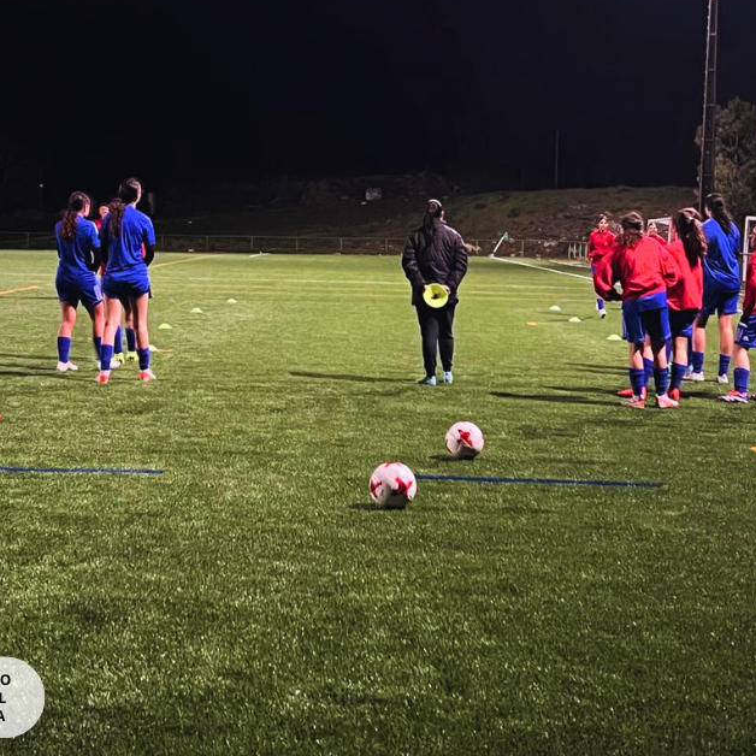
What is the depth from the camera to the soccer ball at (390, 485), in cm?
552.0
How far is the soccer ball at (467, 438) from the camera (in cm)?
682.4
